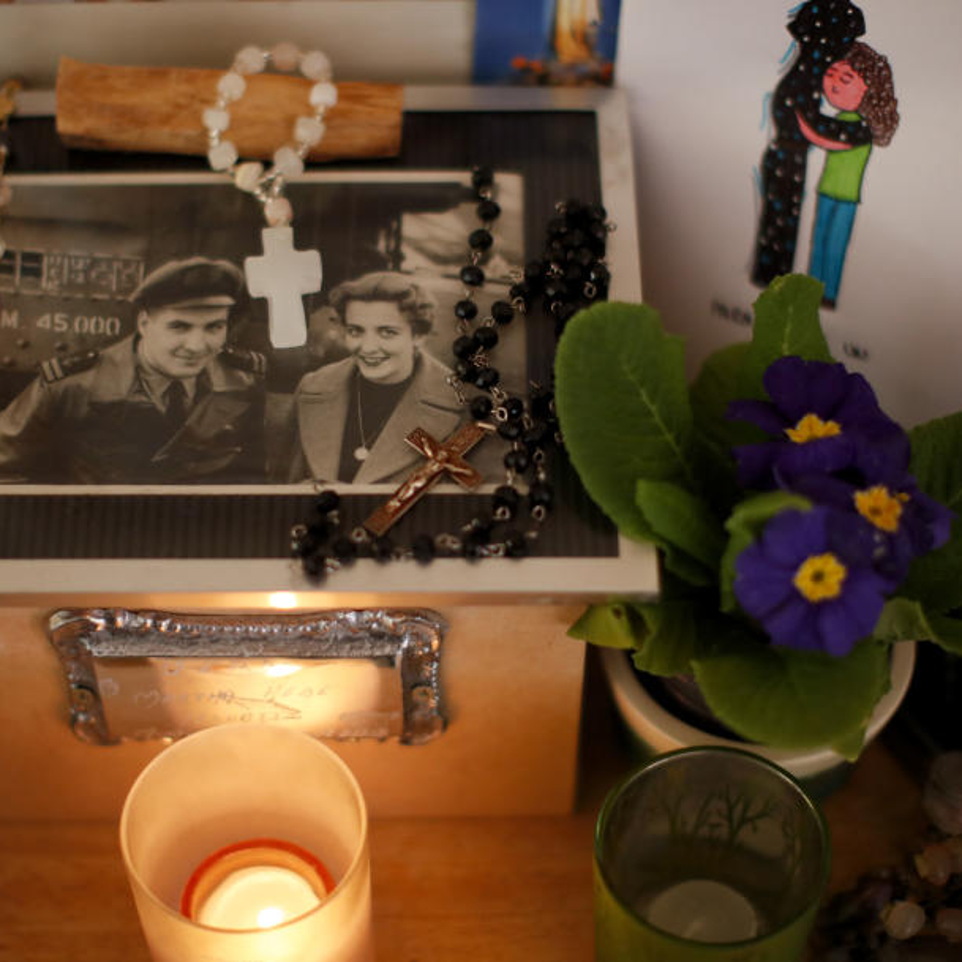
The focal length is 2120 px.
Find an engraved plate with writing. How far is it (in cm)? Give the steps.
Location: (251, 672)
Edge pixels: (62, 665), (438, 675)
Span in the image = sqrt((438 - 62)^2 + (675 - 665)^2) = 376 px
Physical span: about 10.9 cm
Depth = focal length * physical span / span in the image = 2120 * 10.9 / 376 = 61.5 cm
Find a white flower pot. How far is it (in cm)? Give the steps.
Location: (683, 736)
Edge pixels: (620, 714), (885, 724)
Span in the image = sqrt((885 - 620)^2 + (724 - 714)^2) = 265 px
Physical span: about 7.9 cm
Depth = focal length * physical span / span in the image = 2120 * 7.9 / 265 = 63.2 cm
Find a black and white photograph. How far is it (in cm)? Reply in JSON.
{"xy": [207, 351], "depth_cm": 62.5}
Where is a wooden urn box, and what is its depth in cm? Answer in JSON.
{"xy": [199, 550], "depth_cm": 59.2}
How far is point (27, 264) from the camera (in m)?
0.640
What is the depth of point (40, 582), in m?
0.588
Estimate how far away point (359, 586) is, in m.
0.586
